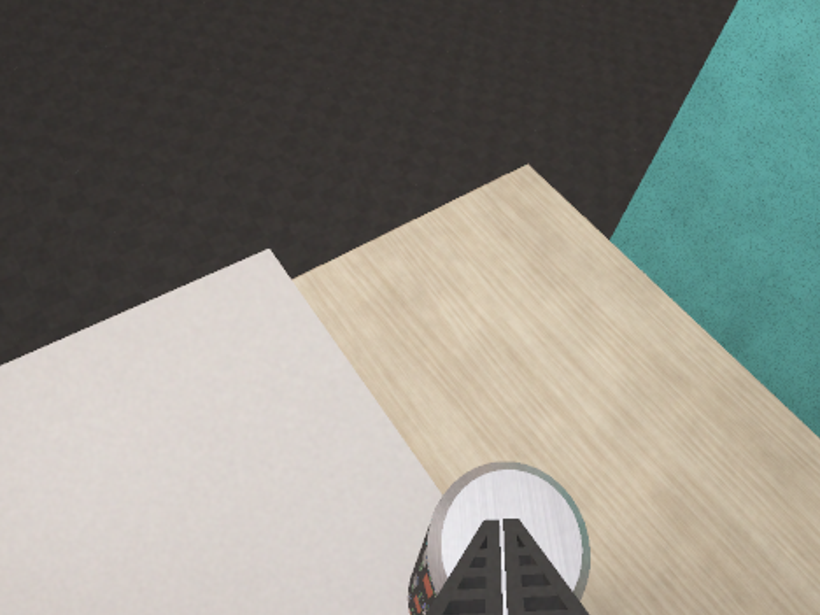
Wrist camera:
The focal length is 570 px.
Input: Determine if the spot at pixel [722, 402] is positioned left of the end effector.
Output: no
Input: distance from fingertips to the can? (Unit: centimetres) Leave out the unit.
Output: 2.9
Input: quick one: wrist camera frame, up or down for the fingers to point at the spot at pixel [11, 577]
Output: down
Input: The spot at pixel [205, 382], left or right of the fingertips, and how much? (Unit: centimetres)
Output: 16.5 to the left
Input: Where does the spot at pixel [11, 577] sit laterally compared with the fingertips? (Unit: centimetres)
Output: 22.1 to the left
